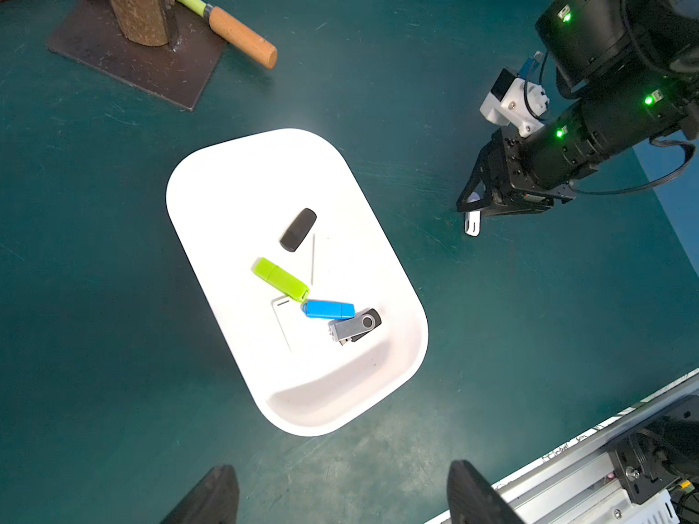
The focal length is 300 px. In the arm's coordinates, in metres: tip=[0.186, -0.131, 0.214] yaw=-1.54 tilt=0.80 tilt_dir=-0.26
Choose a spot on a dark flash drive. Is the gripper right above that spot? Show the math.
Dark flash drive: pixel (293, 236)
Spot straight below the gripper: (285, 407)
Gap right in the picture ≈ 0.001 m
Gap up in the picture ≈ 0.152 m
Picture right, in the arm's axes = (cos(yaw), sin(yaw)) = (cos(-1.54), sin(-1.54)) = (0.031, -1.000)
Picture up, in the arm's axes = (-sin(yaw), cos(yaw)) = (1.000, 0.031)
Move = gap right * picture right + gap up * picture up = 0.001 * (0.031, -1.000) + 0.152 * (1.000, 0.031) = (0.152, 0.004) m
Target = tip + move = (0.186, -0.131) + (0.152, 0.004) = (0.338, -0.127) m
Length of the move = sqrt(0.152^2 + 0.004^2) = 0.152 m
Lined up (within 0.02 m)? 0.152 >= 0.02, so no
